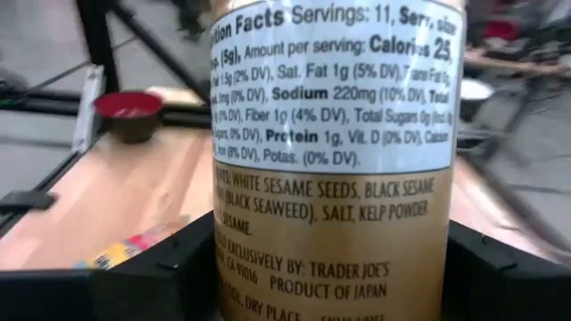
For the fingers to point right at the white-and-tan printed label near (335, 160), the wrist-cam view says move up.
